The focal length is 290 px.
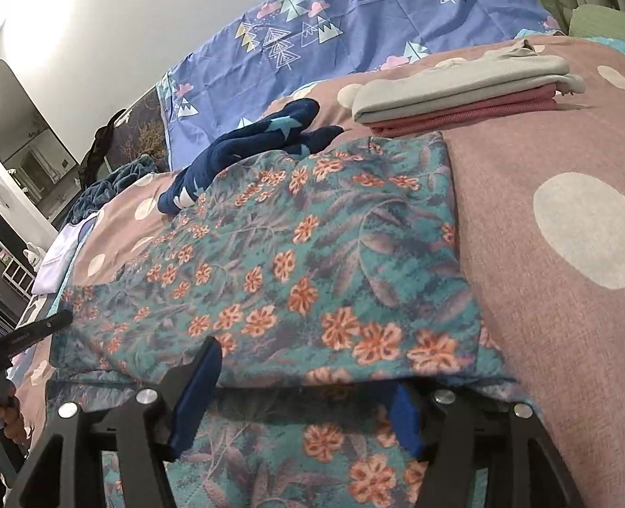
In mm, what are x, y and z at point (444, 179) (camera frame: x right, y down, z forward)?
(72, -41, 141)

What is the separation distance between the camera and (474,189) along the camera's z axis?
13.5 cm

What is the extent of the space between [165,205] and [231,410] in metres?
0.532

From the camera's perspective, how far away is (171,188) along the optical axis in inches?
20.22

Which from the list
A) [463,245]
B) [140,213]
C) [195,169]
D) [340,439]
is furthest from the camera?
[140,213]

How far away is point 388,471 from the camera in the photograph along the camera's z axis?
69mm

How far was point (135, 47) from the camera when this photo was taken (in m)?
0.905

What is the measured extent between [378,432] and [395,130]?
216mm

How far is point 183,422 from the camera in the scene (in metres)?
0.066

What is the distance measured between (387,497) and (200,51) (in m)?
1.240

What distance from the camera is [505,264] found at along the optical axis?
0.323 feet

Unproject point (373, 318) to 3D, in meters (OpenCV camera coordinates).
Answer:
(0.022, 0.023, 0.101)

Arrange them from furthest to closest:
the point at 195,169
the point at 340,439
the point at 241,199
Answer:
the point at 195,169, the point at 241,199, the point at 340,439

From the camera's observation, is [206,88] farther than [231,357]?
Yes

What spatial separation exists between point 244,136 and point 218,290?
243 millimetres

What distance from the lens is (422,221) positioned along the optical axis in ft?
0.407

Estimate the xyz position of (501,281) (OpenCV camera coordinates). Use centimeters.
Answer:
(7.5, 1.0, 9.5)

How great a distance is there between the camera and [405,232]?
11.9 centimetres

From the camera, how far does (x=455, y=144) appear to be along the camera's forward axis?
17.1cm

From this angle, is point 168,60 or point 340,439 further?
point 168,60

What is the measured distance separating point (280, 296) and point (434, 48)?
86.6 cm

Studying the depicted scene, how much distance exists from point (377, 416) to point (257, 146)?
33.1cm
